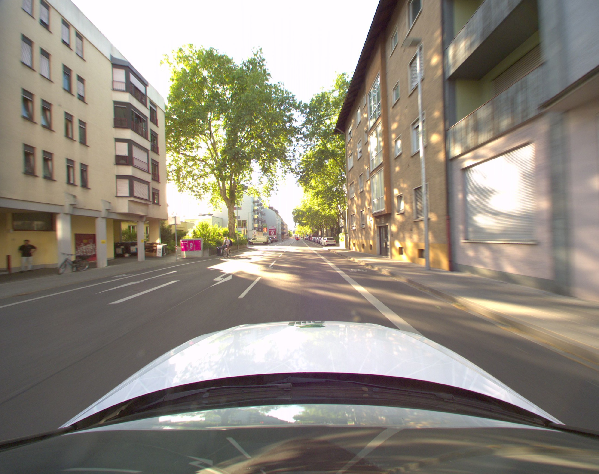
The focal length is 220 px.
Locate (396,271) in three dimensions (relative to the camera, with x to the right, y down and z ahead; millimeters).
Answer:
(3375, 1298, 8171)

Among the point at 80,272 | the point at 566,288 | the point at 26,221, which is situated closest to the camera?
the point at 566,288

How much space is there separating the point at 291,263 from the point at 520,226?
9593 millimetres

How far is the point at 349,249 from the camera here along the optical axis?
2187 centimetres

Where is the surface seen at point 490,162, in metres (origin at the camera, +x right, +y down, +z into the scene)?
(5.36, -2.06, 6.42)

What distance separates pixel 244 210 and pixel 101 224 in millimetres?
55987

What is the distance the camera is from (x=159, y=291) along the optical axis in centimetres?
664

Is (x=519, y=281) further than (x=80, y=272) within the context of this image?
No

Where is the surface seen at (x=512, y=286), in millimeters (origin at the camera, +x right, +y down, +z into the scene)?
(4985, 1189, 5352)

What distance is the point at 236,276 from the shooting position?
855 centimetres

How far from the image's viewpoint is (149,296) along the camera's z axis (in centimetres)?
615

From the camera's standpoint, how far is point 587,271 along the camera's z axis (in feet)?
14.0

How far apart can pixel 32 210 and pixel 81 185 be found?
2.54m

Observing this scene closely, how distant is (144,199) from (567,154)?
2224 centimetres

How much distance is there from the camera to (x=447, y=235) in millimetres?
7958

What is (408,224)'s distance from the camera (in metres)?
10.9

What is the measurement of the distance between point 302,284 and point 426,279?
12.2ft

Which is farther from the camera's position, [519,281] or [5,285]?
[5,285]

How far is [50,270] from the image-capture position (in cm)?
1288

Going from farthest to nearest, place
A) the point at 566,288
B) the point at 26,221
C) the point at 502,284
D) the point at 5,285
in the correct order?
the point at 26,221
the point at 5,285
the point at 502,284
the point at 566,288

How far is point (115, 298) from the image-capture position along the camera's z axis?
6263mm

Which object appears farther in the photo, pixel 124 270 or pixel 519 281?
pixel 124 270

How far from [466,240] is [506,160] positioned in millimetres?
2476
